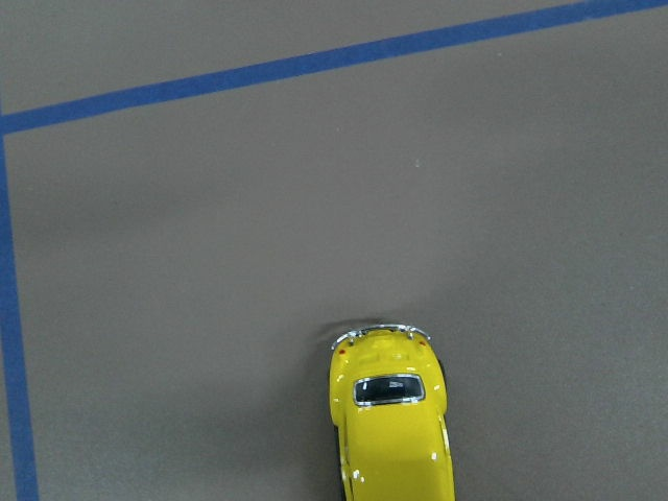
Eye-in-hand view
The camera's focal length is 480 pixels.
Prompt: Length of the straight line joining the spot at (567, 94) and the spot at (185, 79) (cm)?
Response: Approximately 19.2 centimeters.

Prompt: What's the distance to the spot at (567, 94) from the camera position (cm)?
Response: Approximately 23.5 centimeters.

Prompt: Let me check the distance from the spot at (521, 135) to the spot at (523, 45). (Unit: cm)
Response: Approximately 4.7 centimeters.

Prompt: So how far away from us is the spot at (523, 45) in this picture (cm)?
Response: Approximately 24.1 centimeters.

